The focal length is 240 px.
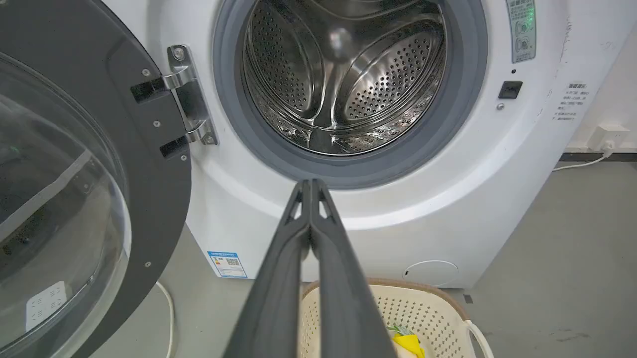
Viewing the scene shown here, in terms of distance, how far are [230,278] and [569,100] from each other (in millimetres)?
713

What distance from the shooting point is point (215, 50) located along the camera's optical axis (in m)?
0.299

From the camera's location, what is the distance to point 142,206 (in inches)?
11.79

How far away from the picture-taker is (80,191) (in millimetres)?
248

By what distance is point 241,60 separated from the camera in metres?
0.325

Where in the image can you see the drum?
(343, 74)

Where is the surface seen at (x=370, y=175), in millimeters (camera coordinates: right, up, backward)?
(91, -5, -394)

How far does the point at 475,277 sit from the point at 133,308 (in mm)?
632

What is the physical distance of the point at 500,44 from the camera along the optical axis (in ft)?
0.870

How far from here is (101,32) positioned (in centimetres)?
21.9

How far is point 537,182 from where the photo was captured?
0.348m

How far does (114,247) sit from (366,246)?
0.390m

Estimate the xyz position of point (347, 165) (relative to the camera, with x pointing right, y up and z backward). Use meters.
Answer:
(0.058, 0.013, -0.438)

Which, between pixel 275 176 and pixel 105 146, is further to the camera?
pixel 275 176

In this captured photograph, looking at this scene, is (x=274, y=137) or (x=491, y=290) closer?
(x=274, y=137)

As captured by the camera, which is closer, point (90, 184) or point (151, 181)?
point (90, 184)

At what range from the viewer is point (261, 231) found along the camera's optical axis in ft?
1.569

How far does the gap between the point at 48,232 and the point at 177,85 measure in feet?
0.700
